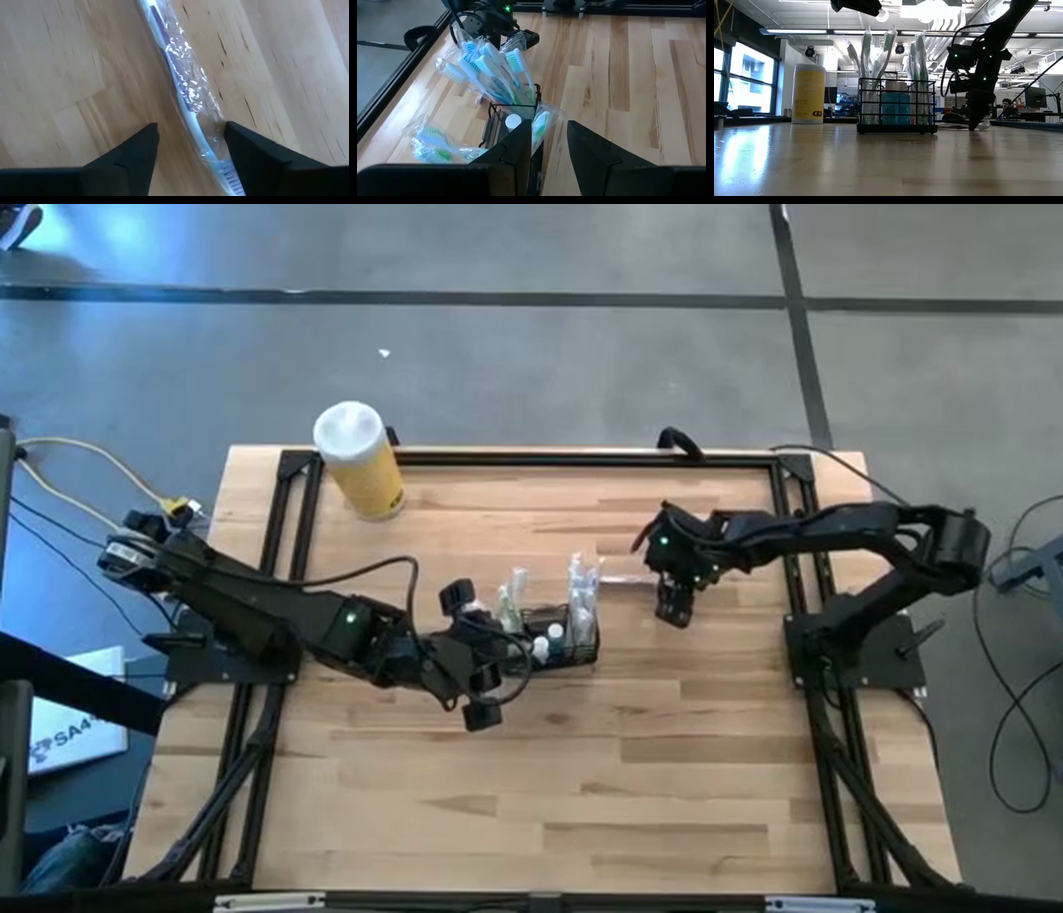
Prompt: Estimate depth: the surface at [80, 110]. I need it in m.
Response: 0.090 m.

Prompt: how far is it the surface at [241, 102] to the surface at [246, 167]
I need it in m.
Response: 0.032 m.

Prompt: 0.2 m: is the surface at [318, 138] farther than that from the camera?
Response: No.

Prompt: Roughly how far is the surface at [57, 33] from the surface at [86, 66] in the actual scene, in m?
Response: 0.020 m.

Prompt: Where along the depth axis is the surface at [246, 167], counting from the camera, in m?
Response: 0.080 m.

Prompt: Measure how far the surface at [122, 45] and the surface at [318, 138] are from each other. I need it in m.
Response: 0.115 m.

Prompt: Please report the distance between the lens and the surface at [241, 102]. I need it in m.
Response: 0.091 m.

